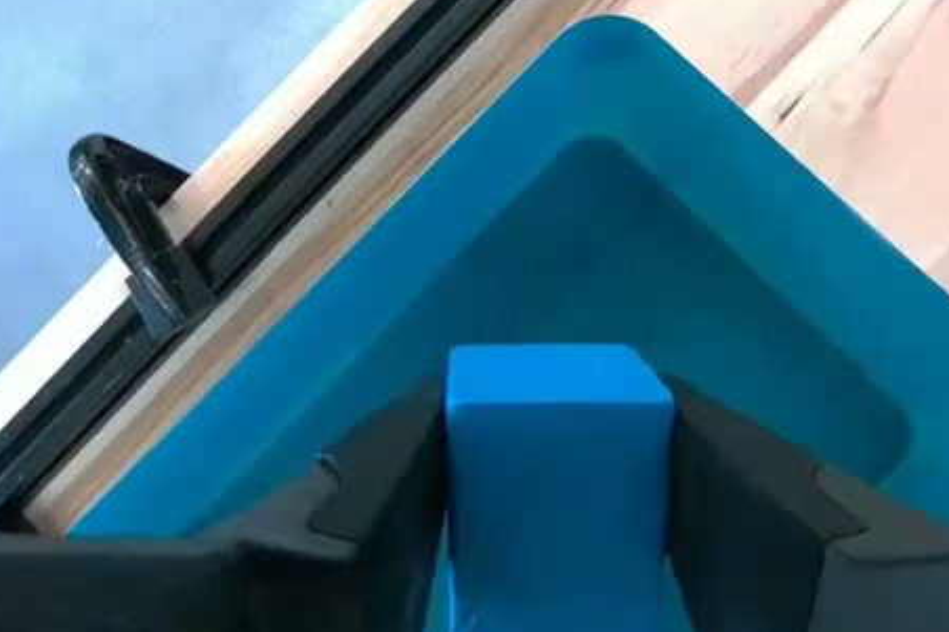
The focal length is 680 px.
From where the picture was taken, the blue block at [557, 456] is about 3.5in away.
